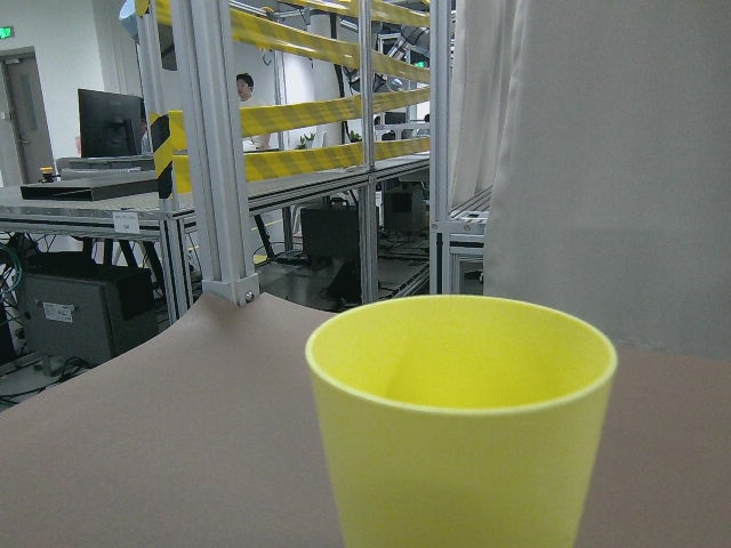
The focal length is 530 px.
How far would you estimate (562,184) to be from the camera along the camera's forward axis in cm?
85.9

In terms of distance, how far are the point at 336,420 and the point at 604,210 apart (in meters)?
0.822

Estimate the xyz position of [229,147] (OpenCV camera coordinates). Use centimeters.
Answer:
(-10.0, -9.4, 38.9)

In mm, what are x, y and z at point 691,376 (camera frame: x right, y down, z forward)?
(193, 59, 314)

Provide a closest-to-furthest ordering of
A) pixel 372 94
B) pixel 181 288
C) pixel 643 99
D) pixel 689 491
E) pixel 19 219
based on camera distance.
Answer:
pixel 689 491
pixel 643 99
pixel 181 288
pixel 19 219
pixel 372 94

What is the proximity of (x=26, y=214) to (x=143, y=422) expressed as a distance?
4.675ft

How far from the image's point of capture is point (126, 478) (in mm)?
243

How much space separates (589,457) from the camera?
0.136 meters

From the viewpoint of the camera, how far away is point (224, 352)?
0.366 m

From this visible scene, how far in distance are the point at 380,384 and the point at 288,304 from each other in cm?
26.6

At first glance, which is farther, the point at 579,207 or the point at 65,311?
the point at 65,311

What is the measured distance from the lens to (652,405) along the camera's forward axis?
0.285 m

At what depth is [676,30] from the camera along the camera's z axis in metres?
0.758

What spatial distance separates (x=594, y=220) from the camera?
85.6cm

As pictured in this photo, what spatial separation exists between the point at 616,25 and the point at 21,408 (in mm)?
873

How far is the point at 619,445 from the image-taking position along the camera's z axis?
0.830ft

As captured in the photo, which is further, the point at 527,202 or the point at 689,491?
the point at 527,202
